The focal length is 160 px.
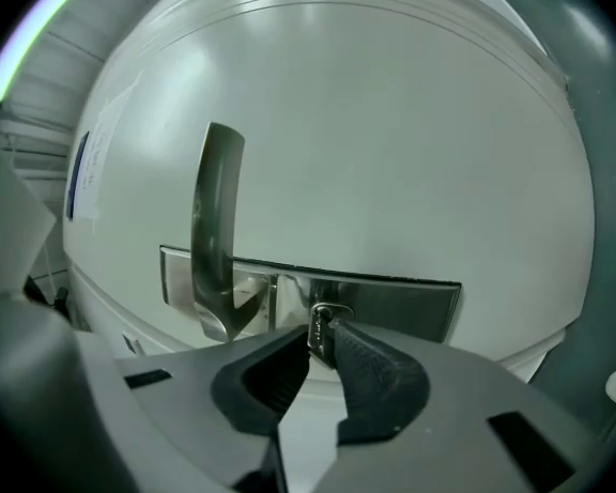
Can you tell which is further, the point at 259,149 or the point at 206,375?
the point at 259,149

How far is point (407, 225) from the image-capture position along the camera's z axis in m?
0.134

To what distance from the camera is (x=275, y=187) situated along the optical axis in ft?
0.472

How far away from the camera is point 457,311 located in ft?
0.451

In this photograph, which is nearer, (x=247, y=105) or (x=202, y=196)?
(x=202, y=196)

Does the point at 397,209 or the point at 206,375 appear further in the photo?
the point at 397,209

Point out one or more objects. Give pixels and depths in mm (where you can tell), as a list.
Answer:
- white door (404, 136): 122 mm
- lever handle (214, 221)
- lock plate (404, 301): 139 mm

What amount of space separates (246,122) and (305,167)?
8.2 centimetres

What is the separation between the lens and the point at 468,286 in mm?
133

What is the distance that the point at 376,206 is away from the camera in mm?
136

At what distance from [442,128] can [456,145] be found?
2.3 cm

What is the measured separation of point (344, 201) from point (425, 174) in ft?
0.278

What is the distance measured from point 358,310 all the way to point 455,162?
18.3cm

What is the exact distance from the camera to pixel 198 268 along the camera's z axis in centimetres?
10.0

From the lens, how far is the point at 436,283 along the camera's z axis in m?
0.137

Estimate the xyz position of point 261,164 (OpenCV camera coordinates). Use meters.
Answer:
(-0.045, -0.078, 0.142)

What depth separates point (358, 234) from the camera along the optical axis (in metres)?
0.141

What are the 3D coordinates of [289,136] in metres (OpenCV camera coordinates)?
(-0.019, -0.104, 0.135)
